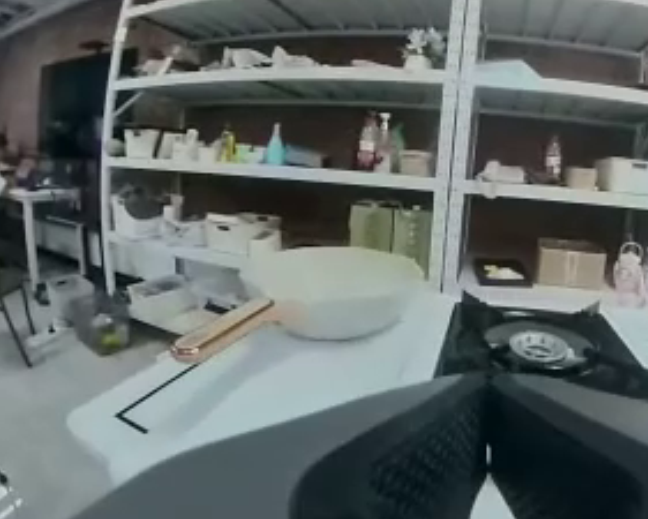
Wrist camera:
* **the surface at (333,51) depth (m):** 1.99
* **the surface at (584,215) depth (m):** 1.54
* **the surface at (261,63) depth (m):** 1.62
